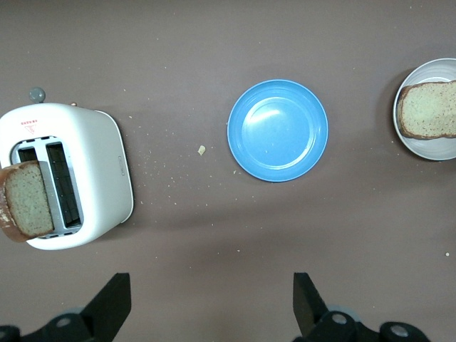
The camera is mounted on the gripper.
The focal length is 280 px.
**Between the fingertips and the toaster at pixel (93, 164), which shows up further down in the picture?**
the fingertips

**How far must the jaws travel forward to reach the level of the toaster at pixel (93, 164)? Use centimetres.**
26.3

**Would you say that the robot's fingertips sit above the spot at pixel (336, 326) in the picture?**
yes

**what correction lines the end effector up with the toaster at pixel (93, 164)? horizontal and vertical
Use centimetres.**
20.0 to the left / 5.4 up

